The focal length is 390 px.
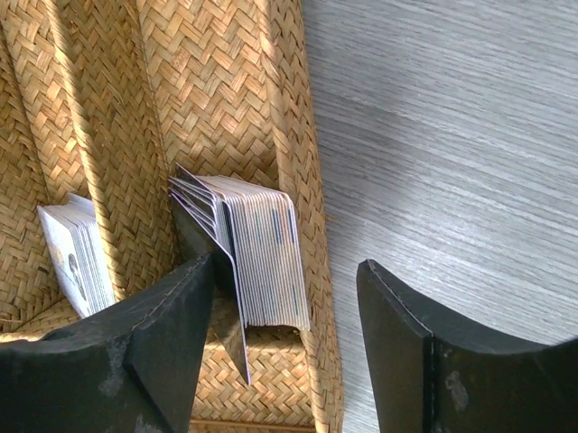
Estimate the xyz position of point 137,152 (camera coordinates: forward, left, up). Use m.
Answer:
(0.196, 0.076, 0.032)

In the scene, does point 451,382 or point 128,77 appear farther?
point 128,77

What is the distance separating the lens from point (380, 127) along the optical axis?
191 mm

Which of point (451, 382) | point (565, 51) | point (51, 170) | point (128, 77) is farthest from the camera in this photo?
point (51, 170)

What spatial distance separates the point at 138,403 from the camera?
0.075m

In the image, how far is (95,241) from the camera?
179 millimetres

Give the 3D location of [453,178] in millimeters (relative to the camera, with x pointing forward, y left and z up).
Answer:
(190, -81, 19)

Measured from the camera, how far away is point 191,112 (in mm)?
211

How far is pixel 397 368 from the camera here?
0.090m

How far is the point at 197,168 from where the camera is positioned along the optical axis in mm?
220

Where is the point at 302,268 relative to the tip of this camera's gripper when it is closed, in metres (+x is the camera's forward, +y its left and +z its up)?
(0.001, -0.007, -0.003)

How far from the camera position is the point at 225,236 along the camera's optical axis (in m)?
0.149

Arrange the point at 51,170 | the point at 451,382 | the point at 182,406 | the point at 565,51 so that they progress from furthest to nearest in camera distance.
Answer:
the point at 51,170
the point at 565,51
the point at 182,406
the point at 451,382

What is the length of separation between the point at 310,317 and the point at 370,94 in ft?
0.356

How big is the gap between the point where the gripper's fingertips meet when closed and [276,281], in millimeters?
10

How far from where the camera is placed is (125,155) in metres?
0.187

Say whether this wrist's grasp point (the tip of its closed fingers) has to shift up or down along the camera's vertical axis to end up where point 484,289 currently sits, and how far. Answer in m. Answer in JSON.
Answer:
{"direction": "down", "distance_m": 0.021}

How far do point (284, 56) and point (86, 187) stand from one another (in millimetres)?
161

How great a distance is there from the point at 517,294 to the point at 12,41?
0.310 m

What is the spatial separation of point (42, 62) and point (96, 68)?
8.0 centimetres

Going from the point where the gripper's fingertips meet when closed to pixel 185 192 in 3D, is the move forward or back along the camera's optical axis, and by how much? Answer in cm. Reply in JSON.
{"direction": "forward", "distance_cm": 3.2}

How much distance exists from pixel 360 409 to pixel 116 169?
0.647 ft

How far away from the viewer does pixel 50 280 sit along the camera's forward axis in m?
0.246

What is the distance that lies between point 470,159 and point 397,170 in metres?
0.034

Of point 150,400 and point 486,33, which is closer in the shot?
point 150,400

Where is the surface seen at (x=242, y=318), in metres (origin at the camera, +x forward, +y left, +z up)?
(0.154, 0.018, -0.040)

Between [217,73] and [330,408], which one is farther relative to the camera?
[217,73]
